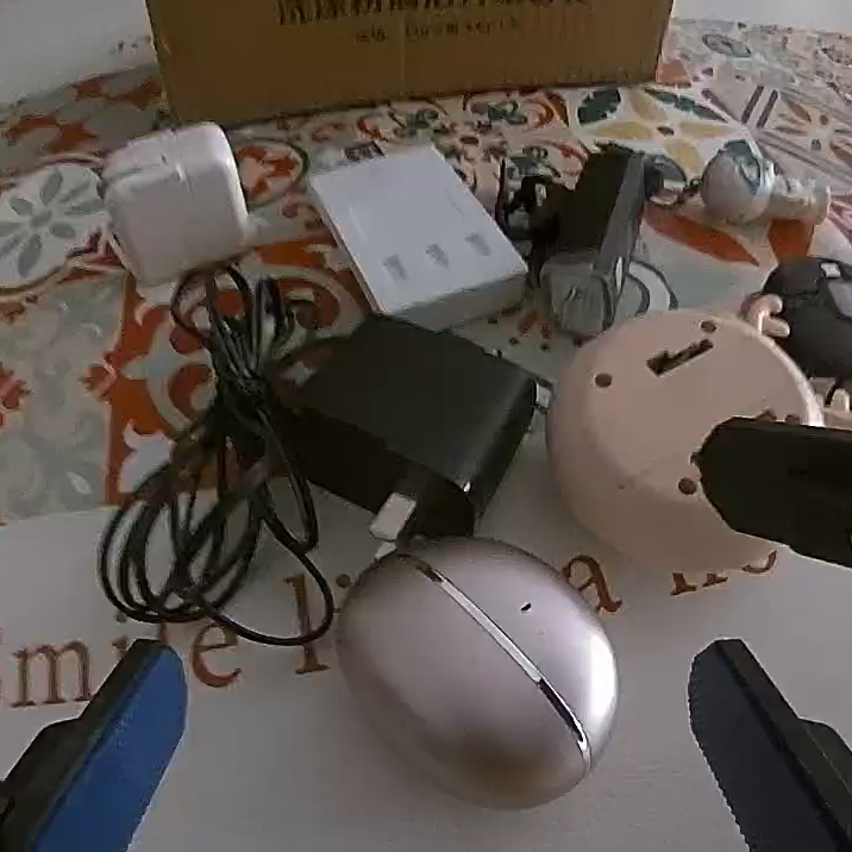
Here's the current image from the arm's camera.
**Which side should I shove the white charger at (177,205) from, right or left, so it slides out of the frame across the more distant side edge?**
left

**With pixel x growing to the right, is the x of the white charger at (177,205) minus the x of the black power adapter at (408,420) positive or negative?**
negative

